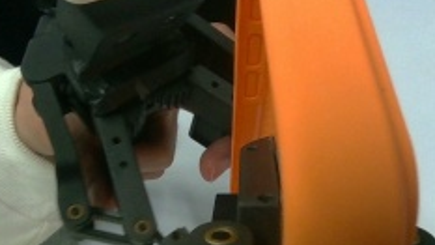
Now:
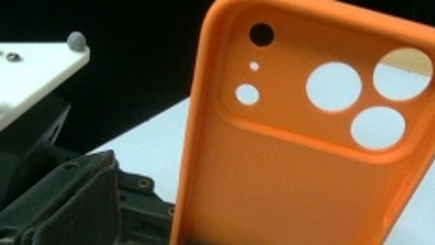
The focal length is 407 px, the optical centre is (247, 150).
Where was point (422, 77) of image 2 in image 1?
out of view
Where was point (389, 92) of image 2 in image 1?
out of view
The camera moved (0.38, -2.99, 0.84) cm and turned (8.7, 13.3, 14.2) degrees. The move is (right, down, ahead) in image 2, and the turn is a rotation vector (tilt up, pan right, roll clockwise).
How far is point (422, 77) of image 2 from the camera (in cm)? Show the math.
In image 1: out of view, so can't triangulate
Depth by eye ≈ 45.3 cm
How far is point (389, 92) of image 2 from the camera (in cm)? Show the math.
In image 1: out of view, so can't triangulate
Depth by eye ≈ 44.0 cm
